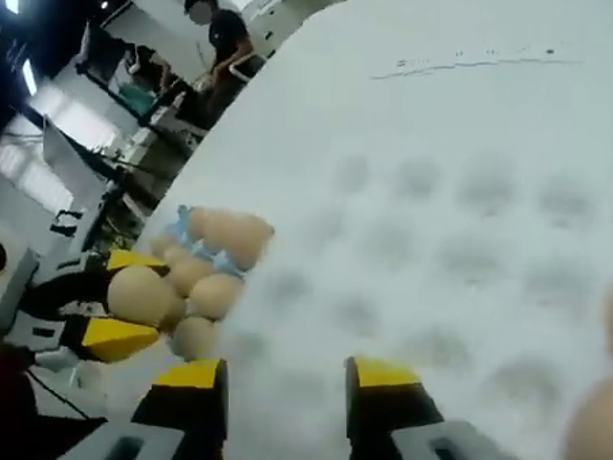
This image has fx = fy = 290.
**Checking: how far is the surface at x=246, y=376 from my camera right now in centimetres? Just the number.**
17.0

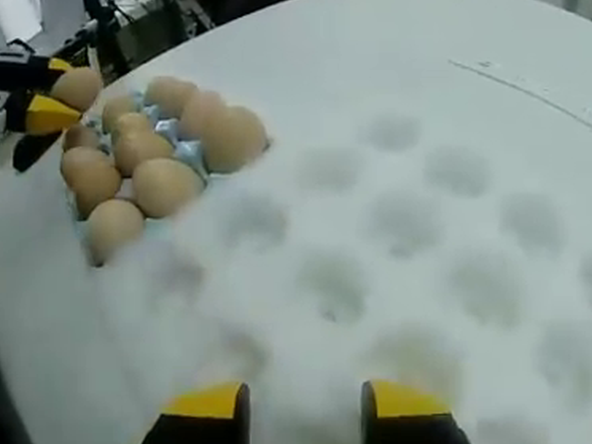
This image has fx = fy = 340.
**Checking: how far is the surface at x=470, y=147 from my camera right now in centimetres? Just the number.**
18.5

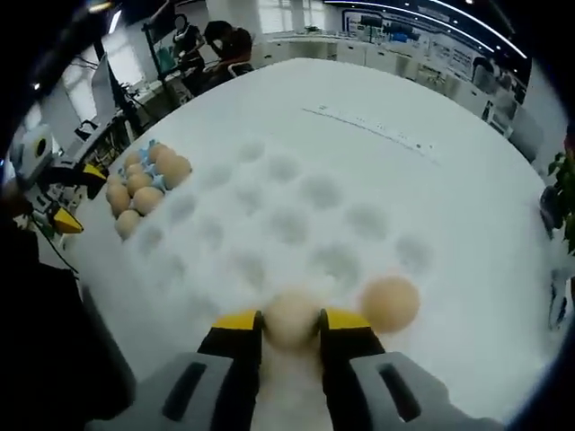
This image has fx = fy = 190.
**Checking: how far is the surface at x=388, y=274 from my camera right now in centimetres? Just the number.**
13.3

